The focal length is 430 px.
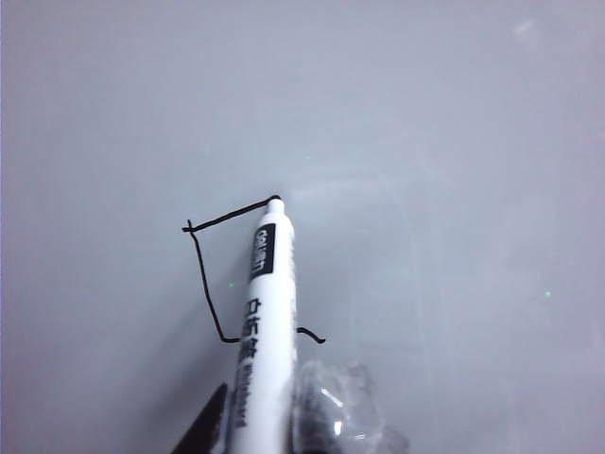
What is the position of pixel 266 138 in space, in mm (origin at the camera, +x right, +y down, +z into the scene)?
(-17, -35, 172)

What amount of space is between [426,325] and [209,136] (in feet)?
0.39

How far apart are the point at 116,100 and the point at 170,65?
0.03 meters

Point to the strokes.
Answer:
[203, 273]

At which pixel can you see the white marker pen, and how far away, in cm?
[267, 311], 11.1 cm

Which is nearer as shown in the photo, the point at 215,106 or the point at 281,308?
the point at 281,308

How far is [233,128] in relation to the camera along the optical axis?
17.3cm

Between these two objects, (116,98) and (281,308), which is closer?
(281,308)

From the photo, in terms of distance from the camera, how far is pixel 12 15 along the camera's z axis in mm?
180

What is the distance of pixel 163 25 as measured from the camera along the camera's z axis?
0.17 meters

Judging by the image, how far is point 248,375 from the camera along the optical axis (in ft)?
0.31

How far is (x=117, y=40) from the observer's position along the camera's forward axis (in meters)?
0.17

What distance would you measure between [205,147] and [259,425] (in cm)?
12.1

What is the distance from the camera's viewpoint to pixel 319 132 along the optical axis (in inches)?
6.64

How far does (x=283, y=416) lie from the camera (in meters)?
0.08

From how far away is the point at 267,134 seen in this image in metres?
0.17

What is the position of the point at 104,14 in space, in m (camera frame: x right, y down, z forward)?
(-0.081, -0.084, 0.173)
